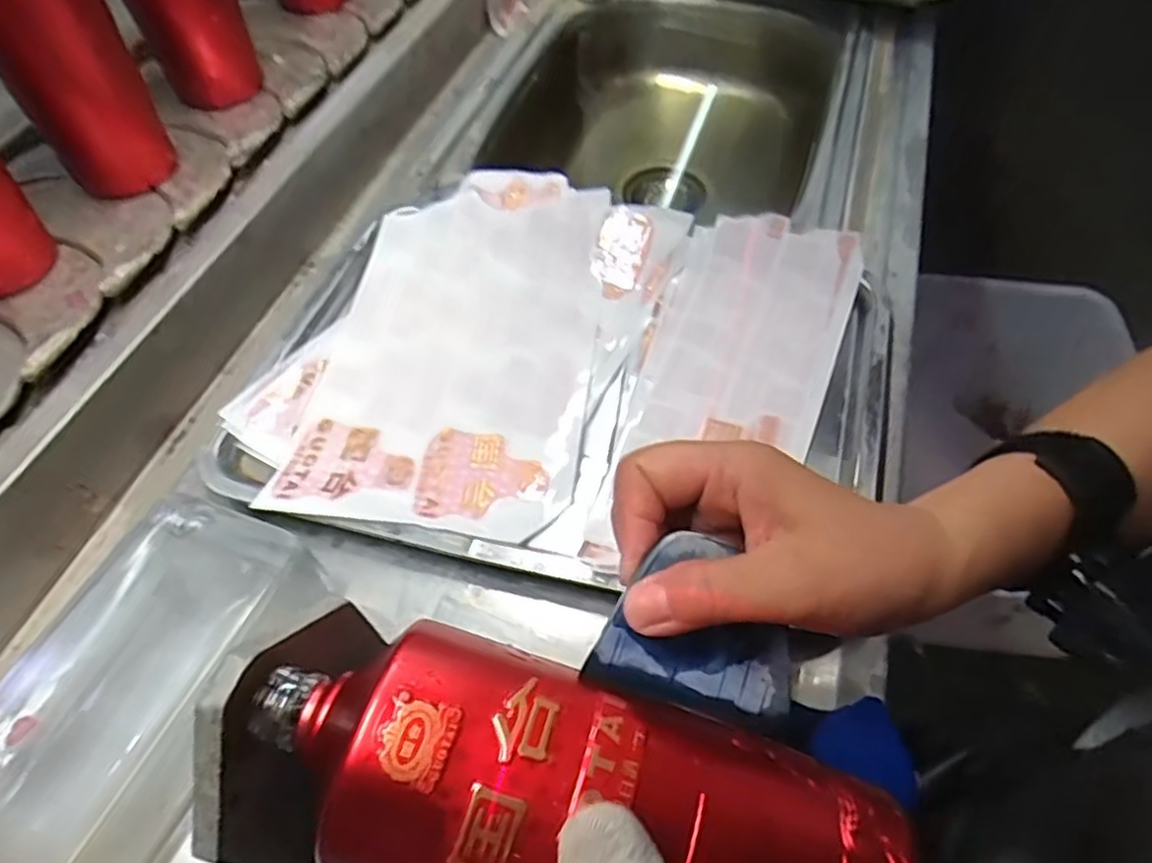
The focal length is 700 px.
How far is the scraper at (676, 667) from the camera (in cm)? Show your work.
Edge pixels: (588, 656), (790, 714)
True size: about 7.5 cm
Size in the image = sqrt((790 - 588)^2 + (714 - 656)^2) = 210 px
Distance from the camera = focal length * true size / size in the image = 700 * 7.5 / 210 = 25.0 cm
